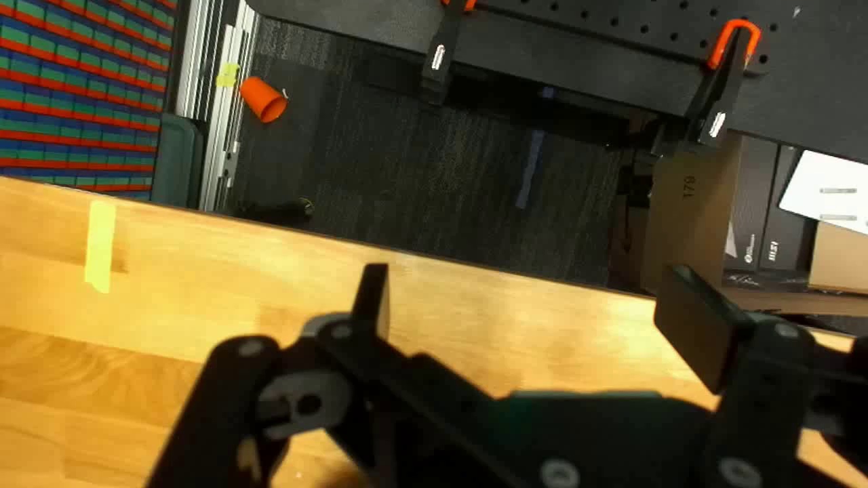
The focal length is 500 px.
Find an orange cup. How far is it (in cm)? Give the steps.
Location: (263, 99)
Edges: (244, 80), (280, 116)
Apparent span = sqrt((280 - 244)^2 + (116 - 80)^2) = 51 px
Physical span ≈ 11.7 cm
Distance = focal length * physical span / apparent span = 500 * 11.7 / 51 = 114.7 cm
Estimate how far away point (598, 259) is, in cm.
127.2
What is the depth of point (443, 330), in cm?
39.7
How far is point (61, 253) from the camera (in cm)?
39.2
